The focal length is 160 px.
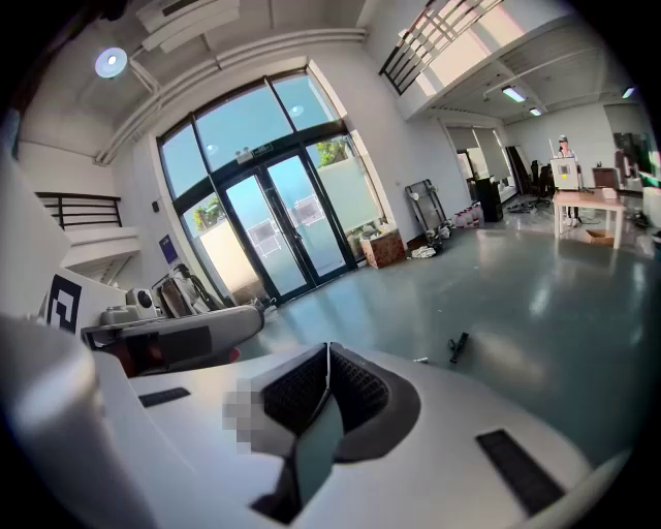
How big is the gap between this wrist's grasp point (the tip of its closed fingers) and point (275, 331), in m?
2.205

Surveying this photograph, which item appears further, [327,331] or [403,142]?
[403,142]

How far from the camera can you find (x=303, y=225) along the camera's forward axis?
8.610 feet

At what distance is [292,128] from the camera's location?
2149mm

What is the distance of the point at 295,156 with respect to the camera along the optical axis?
232.7 centimetres

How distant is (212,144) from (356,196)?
2.849 metres

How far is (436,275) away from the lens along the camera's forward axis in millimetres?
1629

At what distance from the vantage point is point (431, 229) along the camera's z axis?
8.099 ft

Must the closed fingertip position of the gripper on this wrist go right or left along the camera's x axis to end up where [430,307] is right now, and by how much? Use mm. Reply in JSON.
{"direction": "right", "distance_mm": 903}

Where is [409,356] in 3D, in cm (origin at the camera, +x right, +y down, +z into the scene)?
(54.3, 61.2, 91.9)

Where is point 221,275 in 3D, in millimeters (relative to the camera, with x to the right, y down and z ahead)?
(-2027, 137, 2561)

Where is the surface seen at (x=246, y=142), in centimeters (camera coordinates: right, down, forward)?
(-144.6, -216.9, 205.6)

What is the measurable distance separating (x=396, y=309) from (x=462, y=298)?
625 millimetres

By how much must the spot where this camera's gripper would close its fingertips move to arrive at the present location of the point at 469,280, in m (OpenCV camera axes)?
(1.408, 0.073, 1.156)

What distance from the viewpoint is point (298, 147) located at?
2272 millimetres

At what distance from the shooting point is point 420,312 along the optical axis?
1246 millimetres

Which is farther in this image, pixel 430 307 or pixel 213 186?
pixel 213 186

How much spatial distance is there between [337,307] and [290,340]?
0.697 meters

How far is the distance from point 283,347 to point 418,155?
3.888 m

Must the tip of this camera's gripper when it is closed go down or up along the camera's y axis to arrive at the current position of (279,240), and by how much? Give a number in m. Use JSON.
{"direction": "up", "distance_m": 0.533}

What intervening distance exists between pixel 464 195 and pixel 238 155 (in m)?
4.672

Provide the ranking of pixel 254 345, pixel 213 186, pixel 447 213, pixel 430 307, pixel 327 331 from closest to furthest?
pixel 430 307 < pixel 327 331 < pixel 254 345 < pixel 213 186 < pixel 447 213

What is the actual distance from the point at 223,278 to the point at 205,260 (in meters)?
0.485

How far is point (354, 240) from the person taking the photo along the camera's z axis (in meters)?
2.888

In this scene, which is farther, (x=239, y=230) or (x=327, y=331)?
(x=239, y=230)

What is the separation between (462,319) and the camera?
3.108ft

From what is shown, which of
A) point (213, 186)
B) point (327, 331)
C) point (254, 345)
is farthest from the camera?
point (213, 186)
